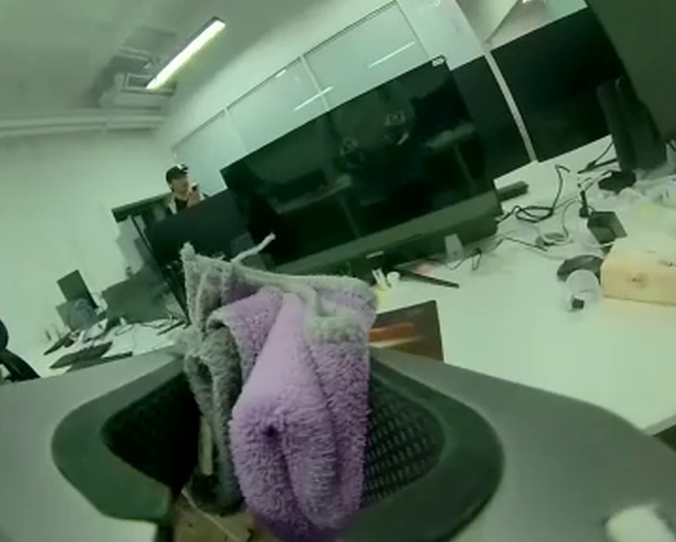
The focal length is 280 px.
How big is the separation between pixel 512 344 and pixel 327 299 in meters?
0.444

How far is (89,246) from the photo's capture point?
258.3 cm

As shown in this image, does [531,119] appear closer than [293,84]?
Yes

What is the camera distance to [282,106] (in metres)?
2.973

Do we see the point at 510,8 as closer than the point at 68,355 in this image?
No

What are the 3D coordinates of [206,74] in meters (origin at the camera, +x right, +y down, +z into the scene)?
(-1.661, -2.537, 2.865)

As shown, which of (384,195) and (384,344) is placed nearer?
(384,344)

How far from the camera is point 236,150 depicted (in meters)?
3.349

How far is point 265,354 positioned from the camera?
8.7 cm

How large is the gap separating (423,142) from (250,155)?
1.424 feet

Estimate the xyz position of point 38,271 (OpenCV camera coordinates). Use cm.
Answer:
(-306.5, 20.2, 203.8)

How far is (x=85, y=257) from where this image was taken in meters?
2.535

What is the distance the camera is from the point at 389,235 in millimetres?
703

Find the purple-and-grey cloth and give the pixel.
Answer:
(299, 380)

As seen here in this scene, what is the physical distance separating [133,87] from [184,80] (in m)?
0.781

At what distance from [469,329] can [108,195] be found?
4.011 meters

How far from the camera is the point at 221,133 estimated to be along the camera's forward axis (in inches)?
129.01

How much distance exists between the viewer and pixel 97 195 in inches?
105.29
